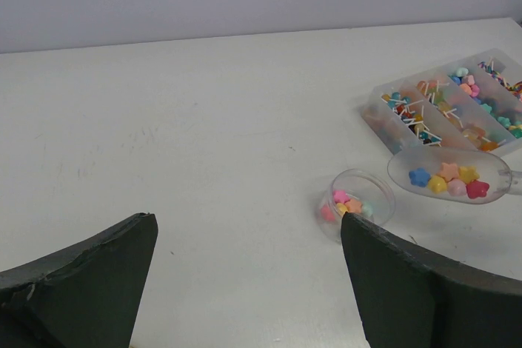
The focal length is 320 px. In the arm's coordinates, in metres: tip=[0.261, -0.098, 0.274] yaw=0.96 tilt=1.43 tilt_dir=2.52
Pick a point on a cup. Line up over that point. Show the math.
Cup: pixel (376, 196)
Going straight down, the gripper lands at: (232, 315)
Offset right in the picture ≈ 0.203 m
Offset up in the picture ≈ 0.162 m
Picture right, in the arm's axes = (cos(yaw), sin(yaw)) = (cos(0.96), sin(0.96)) = (0.574, 0.819)
Picture up, in the arm's axes = (-sin(yaw), cos(yaw)) = (-0.819, 0.574)
Move = offset right × picture right + offset up × picture up = 0.203 × (0.574, 0.819) + 0.162 × (-0.819, 0.574) = (-0.016, 0.259) m
Target = tip + move = (0.261, -0.098) + (-0.016, 0.259) = (0.245, 0.161) m
Distance to move = √((-0.016)² + 0.259²) = 0.259 m
Lined up before the move (within 0.02 m)? 0.259 ≥ 0.02, so no
